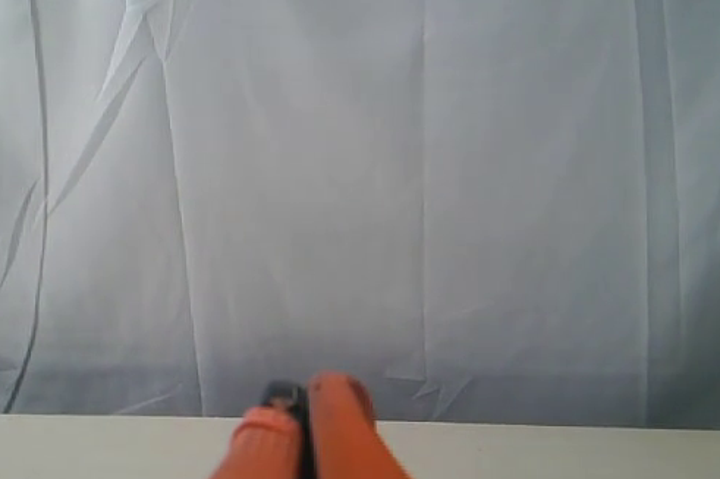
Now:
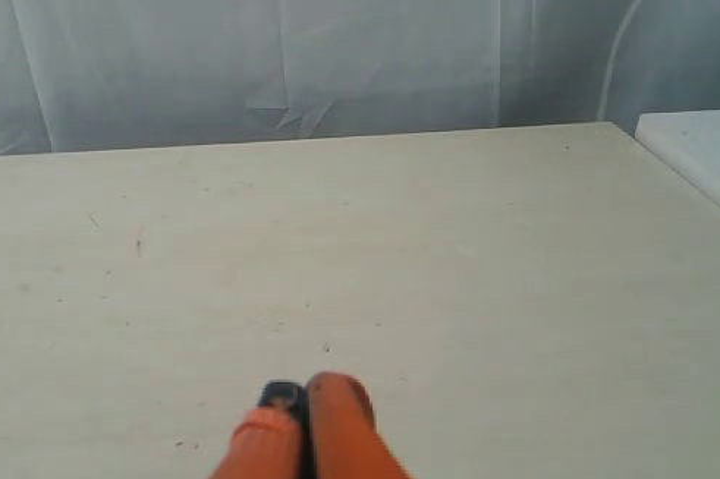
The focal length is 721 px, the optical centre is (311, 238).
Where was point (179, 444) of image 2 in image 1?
out of view
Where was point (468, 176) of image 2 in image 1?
out of view
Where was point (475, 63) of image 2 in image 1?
[621, 353]
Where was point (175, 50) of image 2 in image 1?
[323, 322]
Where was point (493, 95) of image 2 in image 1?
[641, 387]
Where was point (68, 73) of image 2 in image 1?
[225, 337]
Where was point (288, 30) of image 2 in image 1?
[430, 311]
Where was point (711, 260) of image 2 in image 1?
out of view
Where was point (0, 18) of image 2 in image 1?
[174, 289]
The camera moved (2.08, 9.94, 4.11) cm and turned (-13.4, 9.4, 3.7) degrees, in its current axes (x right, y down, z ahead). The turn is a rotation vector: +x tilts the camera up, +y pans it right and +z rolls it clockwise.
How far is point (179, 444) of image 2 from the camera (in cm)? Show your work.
Same point in image 1: out of view, so can't triangulate
Estimated depth ≈ 36.4 cm
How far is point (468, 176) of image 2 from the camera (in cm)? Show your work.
Same point in image 1: out of view, so can't triangulate
Estimated depth ≈ 61.5 cm
